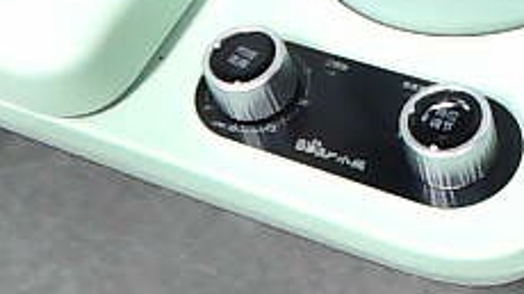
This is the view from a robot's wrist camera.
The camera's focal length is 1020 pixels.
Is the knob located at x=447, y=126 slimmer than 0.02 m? Nope.
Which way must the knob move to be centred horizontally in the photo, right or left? Left.
